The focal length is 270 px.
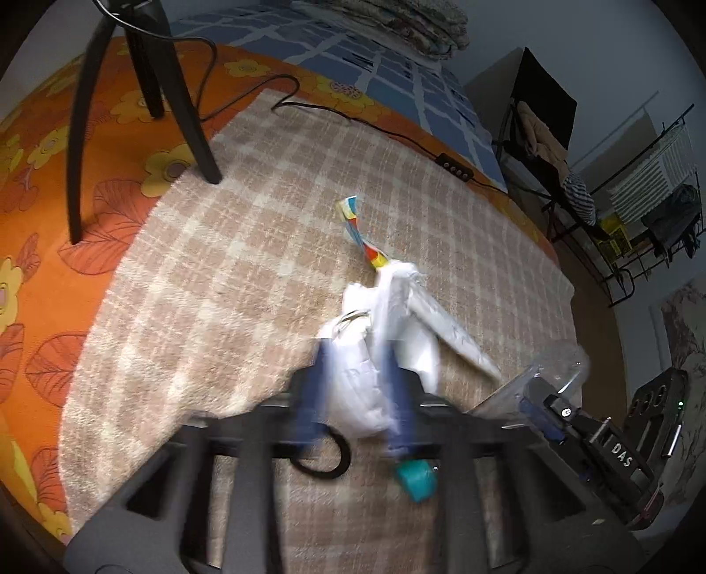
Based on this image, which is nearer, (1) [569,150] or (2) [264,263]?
(2) [264,263]

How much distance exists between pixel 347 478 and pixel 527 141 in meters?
1.236

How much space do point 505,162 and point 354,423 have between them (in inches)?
80.50

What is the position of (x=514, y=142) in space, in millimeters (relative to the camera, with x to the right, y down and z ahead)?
(702, -600, 928)

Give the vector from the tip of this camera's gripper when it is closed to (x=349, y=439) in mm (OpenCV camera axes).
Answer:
(-2, 69, 25)

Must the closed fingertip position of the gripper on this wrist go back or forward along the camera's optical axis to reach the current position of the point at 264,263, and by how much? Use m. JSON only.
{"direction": "forward", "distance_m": 0.050}

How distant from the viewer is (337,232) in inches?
8.67

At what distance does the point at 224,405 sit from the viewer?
13.2 cm

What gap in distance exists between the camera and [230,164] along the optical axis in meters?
0.200

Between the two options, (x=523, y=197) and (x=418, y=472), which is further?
(x=523, y=197)

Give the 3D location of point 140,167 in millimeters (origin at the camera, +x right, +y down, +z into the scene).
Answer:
(-185, -98, 167)

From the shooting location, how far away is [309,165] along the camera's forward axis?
0.239 metres

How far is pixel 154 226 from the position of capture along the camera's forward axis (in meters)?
0.151

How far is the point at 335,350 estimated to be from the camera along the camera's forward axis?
115mm

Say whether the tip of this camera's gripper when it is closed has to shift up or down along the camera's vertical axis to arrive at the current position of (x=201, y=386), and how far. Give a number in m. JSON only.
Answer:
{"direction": "down", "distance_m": 0.026}

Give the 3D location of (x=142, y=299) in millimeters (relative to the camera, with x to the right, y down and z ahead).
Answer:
(-132, 12, 132)

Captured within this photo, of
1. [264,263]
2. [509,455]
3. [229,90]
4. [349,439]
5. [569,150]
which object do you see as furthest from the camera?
[569,150]

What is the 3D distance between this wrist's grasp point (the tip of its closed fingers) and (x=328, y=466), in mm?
85

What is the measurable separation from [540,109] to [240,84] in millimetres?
1585

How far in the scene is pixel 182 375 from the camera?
12.8 centimetres

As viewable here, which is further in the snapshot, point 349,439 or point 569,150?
point 569,150

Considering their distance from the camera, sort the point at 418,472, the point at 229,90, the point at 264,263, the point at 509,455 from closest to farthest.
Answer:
the point at 509,455 < the point at 418,472 < the point at 264,263 < the point at 229,90

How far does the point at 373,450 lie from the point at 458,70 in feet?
5.815

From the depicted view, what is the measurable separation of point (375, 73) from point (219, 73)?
0.432 m

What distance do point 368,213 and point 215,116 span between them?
193 mm

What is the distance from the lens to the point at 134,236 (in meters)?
0.148

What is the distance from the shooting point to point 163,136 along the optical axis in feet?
0.617
